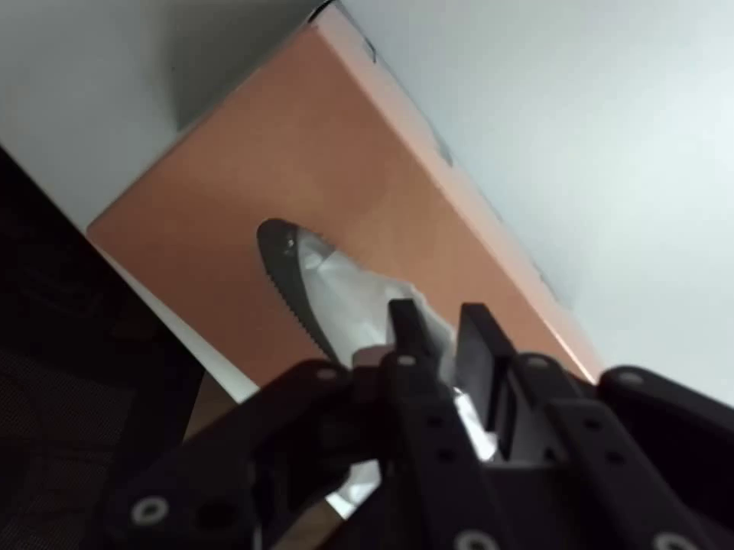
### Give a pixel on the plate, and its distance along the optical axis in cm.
Not visible.

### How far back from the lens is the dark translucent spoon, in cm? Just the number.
Not in the image.

### Distance of the spot at pixel <90, 302> from the lens, in cm? Just the number.
48.1

### Find a white tissue and give the pixel.
<343, 298>

### Which has more distance from the camera: the spot at pixel <150, 195> or the spot at pixel <121, 282>?
spot at pixel <121, 282>

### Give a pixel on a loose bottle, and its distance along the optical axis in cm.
Loose bottle not visible.

